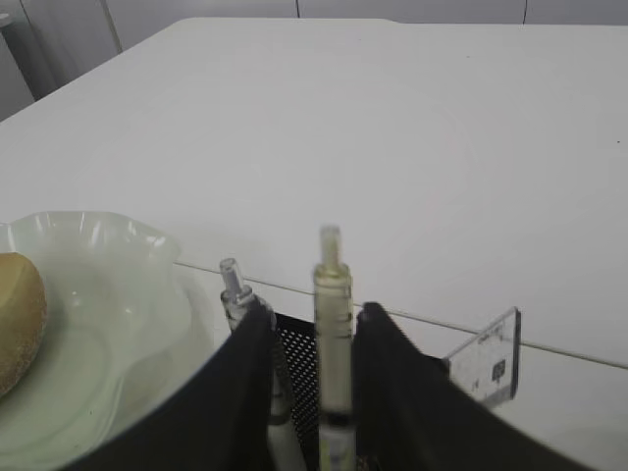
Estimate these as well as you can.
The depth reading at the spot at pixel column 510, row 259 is 34.8 centimetres.
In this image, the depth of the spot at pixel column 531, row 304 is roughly 31.4 centimetres.
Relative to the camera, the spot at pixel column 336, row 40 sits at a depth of 76.4 centimetres.
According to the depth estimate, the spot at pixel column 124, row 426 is 27.6 centimetres from the camera.
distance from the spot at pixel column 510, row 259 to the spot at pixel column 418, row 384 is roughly 29.4 centimetres
